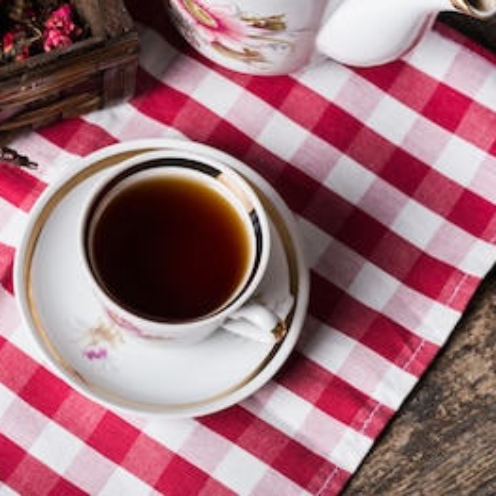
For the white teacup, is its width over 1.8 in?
yes
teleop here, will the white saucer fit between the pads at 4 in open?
no
